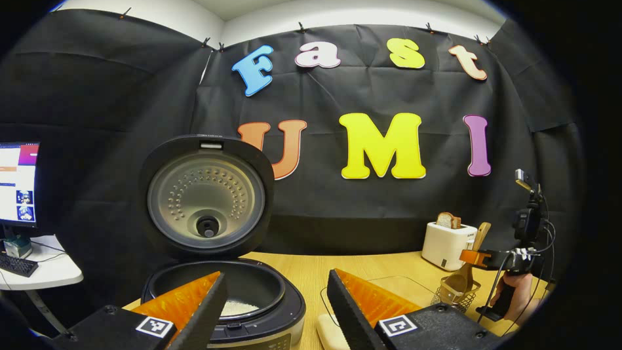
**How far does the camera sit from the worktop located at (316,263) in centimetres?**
64.4 centimetres

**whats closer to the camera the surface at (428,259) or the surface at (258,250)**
The surface at (428,259)

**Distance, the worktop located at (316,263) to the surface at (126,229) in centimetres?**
77.7 centimetres

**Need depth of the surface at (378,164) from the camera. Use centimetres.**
71.4 centimetres

